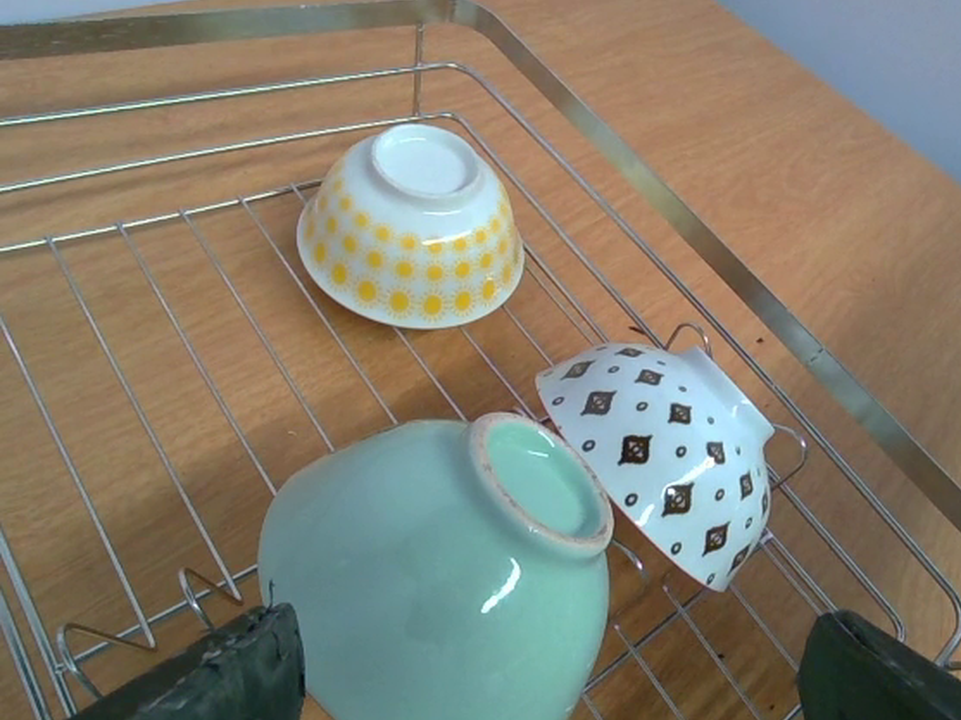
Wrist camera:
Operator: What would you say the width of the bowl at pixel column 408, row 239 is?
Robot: 4.1 inches
